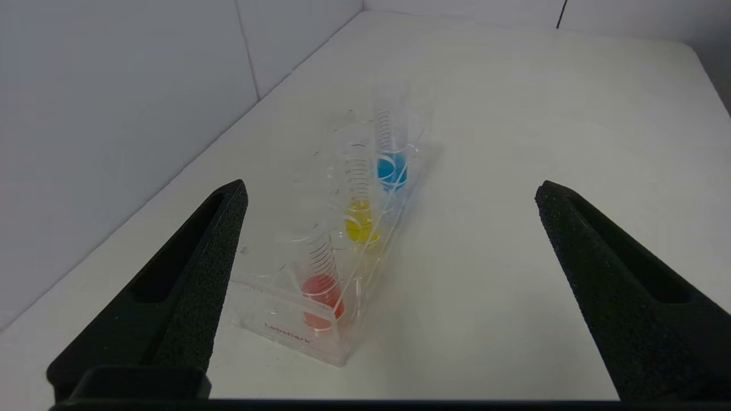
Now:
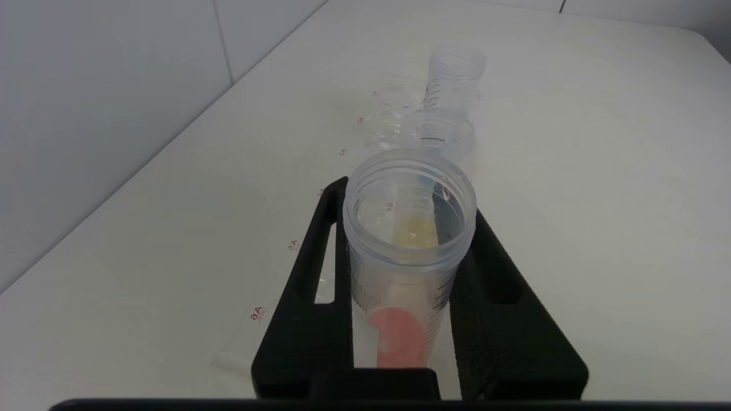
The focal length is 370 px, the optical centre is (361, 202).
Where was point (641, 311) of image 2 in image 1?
[541, 278]
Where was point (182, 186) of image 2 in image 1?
[215, 177]
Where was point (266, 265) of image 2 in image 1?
[268, 234]
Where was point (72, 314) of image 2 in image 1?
[141, 259]
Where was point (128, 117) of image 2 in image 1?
[179, 127]
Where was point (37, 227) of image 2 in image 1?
[120, 202]
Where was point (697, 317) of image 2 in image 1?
hidden
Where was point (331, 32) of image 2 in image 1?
[344, 53]
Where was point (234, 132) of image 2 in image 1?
[256, 138]
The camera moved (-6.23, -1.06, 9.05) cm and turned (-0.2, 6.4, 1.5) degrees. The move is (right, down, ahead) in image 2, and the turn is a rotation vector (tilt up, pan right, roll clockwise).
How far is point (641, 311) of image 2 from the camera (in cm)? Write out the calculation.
In image 1: (541, 278)
Lens distortion: small
Without the rotation = (541, 278) rotated by (0.2, -6.4, -1.5) degrees = (494, 269)
Shift in x = 494 - 641 = -147 px
Pixels from centre = 494 - 361 = 133 px
Depth = (focal length × move right - pixels from centre × move ahead) / shift = (370 × (-6.23) - 133 × 9.05) / (-147) = (-2305.1 - 1203.65) / (-147) = -3508.75 / (-147) = 23.9 cm
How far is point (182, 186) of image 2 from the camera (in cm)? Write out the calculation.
In image 1: (215, 177)
Lens distortion: small
Without the rotation = (215, 177) rotated by (0.2, -6.4, -1.5) degrees = (164, 179)
Shift in x = 164 - 182 = -18 px
Pixels from centre = 164 - 361 = -197 px
Depth = (focal length × move right - pixels from centre × move ahead) / shift = (370 × (-6.23) - (-197) × 9.05) / (-18) = (-2305.1 - (-1782.85)) / (-18) = -522.25 / (-18) = 29.0 cm
